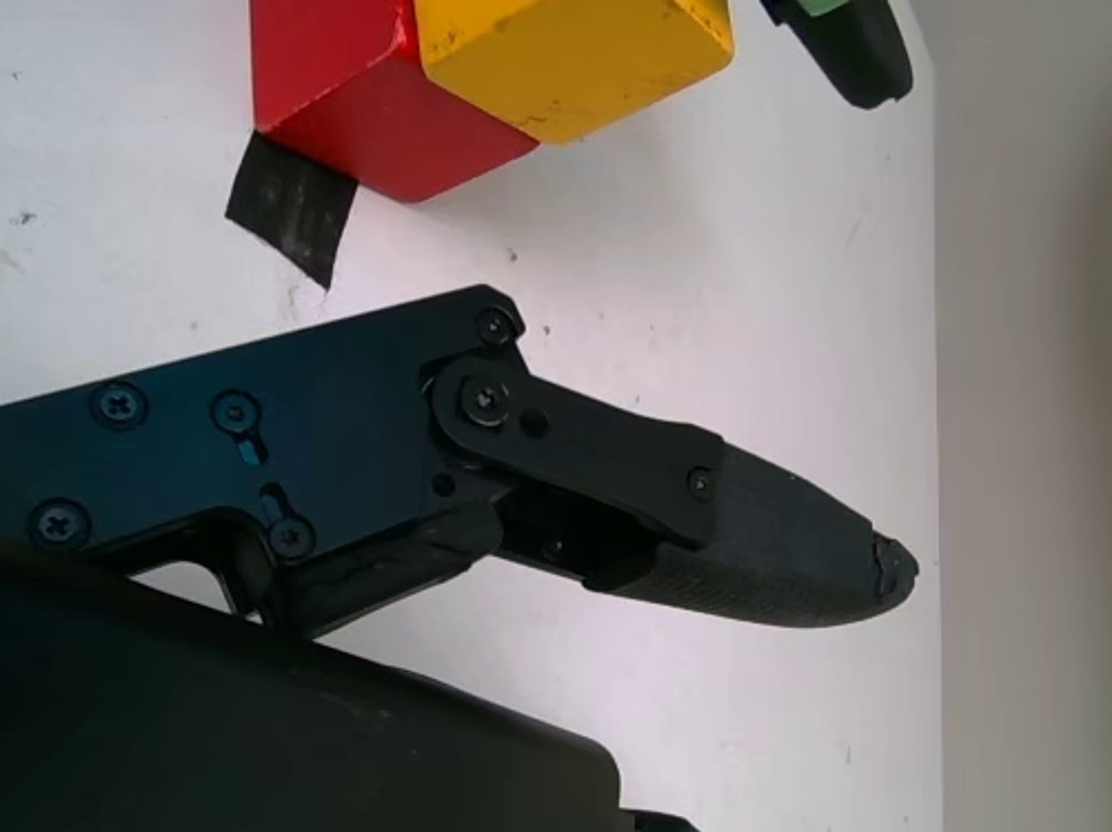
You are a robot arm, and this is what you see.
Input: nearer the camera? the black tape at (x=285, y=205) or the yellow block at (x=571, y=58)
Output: Going with the yellow block.
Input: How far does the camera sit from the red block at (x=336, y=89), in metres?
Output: The camera is 0.18 metres from the red block at (x=336, y=89).
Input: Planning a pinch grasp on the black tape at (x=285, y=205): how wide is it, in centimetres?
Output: 3 centimetres wide.
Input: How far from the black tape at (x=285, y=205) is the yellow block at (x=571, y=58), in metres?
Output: Approximately 0.07 metres.
